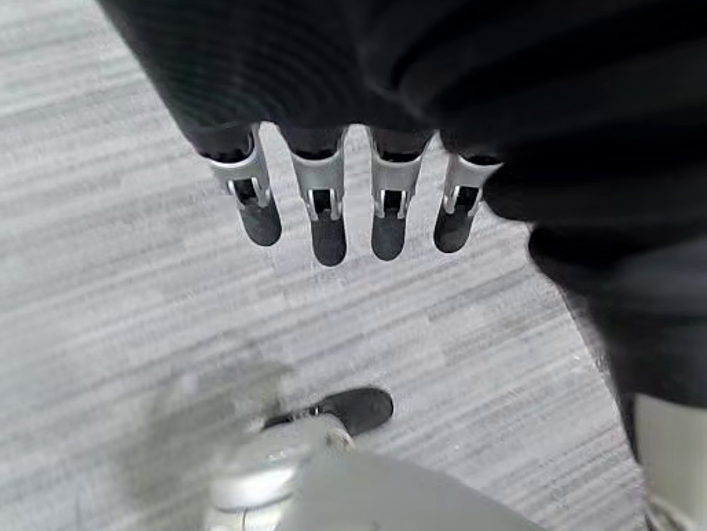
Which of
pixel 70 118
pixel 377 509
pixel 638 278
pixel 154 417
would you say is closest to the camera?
pixel 638 278

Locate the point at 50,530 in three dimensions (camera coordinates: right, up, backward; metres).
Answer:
(-0.346, -0.302, -0.466)

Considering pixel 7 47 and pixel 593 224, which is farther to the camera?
pixel 7 47

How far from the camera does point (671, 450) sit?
75 millimetres

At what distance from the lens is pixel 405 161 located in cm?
14.4

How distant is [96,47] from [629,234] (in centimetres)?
74.5

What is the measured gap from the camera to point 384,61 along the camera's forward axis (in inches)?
2.63

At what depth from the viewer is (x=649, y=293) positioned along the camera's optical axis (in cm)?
6.1

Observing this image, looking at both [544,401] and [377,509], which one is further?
[544,401]

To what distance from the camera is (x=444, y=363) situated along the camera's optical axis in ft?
1.890

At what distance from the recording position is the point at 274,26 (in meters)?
0.068

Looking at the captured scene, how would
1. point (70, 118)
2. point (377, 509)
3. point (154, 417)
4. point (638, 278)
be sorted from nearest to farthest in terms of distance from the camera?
point (638, 278), point (377, 509), point (154, 417), point (70, 118)

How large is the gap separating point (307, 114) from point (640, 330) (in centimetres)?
6.9

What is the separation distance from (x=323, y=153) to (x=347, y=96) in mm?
59

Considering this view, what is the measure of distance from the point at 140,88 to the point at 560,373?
0.701 meters

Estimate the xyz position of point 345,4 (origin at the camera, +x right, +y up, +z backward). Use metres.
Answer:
(-0.001, 0.035, -0.063)

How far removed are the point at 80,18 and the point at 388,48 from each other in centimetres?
75.2

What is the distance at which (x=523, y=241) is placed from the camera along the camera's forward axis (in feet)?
2.104

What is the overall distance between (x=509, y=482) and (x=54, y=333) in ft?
1.985

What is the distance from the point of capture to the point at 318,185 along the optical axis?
156 millimetres

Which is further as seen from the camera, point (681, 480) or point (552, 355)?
point (552, 355)

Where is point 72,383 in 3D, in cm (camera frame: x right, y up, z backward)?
(-33.8, -14.2, -50.9)

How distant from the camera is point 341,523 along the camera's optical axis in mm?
199
